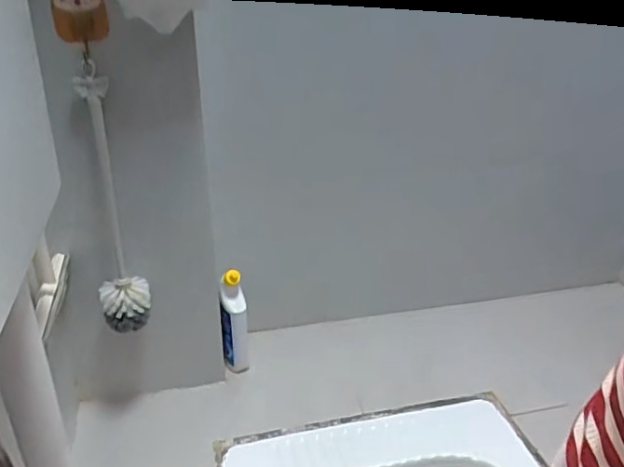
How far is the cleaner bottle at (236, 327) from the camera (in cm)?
119.5
